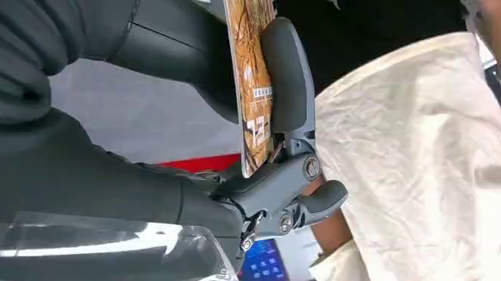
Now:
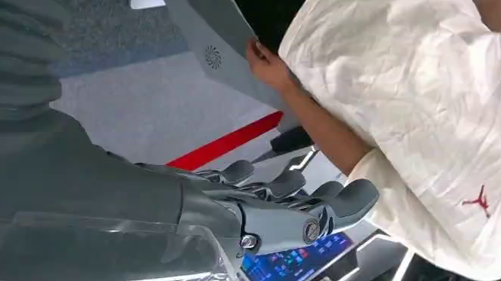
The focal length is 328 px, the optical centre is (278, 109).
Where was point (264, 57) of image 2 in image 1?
hidden
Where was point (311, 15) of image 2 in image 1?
[342, 98]
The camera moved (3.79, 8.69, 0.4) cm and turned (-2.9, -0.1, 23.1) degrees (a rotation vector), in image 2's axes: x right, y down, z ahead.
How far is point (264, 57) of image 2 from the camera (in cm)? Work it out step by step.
Match in image 1: hidden, so can't triangulate
Estimated depth: about 84.4 cm
